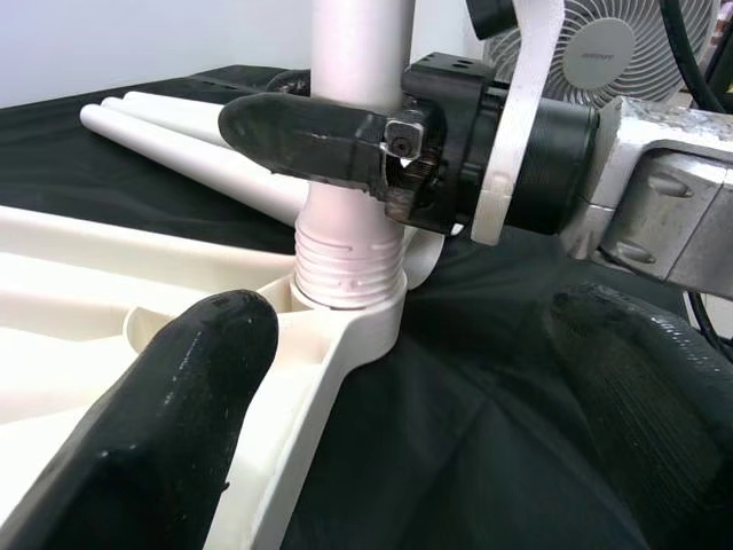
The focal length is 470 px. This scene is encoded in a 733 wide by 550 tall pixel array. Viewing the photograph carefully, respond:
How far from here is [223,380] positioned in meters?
0.074

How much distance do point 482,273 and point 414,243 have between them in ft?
0.142

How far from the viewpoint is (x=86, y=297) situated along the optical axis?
21.3cm

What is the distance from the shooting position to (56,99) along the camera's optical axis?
0.526 meters

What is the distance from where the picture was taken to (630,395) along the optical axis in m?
0.072

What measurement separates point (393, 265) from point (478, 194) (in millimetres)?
57

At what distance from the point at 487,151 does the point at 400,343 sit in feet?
0.337

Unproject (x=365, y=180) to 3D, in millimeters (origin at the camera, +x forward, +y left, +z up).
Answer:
(147, 2, 29)

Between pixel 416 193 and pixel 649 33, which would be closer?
pixel 416 193

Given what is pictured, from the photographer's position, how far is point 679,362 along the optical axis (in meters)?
0.066

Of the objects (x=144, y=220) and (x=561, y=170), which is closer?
(x=561, y=170)

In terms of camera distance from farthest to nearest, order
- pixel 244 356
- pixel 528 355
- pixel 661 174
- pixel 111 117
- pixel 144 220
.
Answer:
pixel 111 117 > pixel 144 220 > pixel 528 355 > pixel 661 174 > pixel 244 356

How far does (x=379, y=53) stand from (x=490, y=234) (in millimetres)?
67

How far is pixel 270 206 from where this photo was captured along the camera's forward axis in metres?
0.280

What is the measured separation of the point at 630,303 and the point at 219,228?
0.849 feet

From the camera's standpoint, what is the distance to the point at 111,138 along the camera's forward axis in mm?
408

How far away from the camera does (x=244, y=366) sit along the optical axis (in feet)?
0.271

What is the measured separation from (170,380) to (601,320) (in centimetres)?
7.1

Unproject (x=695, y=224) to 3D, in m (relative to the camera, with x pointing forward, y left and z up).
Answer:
(0.126, -0.089, 0.013)

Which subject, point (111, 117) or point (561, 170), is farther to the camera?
point (111, 117)

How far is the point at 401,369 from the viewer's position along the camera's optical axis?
0.656 ft

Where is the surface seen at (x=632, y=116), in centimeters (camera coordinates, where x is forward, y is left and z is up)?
(12.9, -7.3, 4.4)

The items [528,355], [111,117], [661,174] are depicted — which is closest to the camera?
[661,174]
